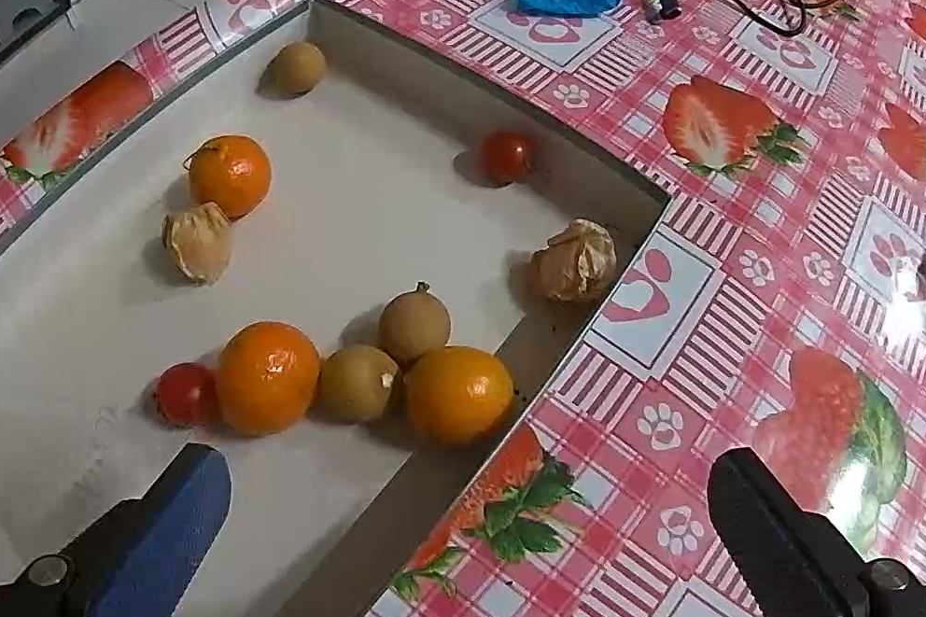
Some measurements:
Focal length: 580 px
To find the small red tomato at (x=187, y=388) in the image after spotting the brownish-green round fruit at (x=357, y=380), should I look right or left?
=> left
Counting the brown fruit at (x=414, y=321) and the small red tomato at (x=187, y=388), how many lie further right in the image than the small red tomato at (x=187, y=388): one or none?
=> one
